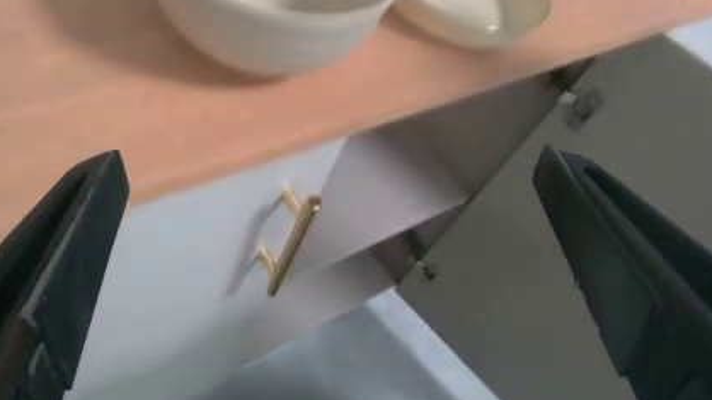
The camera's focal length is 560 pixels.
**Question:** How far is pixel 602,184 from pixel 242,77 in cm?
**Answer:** 23.3 centimetres

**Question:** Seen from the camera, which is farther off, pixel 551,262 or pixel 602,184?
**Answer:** Pixel 551,262

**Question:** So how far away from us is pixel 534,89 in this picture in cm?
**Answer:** 70.9 centimetres

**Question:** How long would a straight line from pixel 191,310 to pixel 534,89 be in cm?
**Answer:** 48.8 centimetres

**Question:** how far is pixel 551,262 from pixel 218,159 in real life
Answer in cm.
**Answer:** 63.8 centimetres

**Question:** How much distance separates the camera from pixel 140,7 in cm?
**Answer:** 31.9 centimetres

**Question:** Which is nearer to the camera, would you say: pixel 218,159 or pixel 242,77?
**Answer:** Pixel 218,159

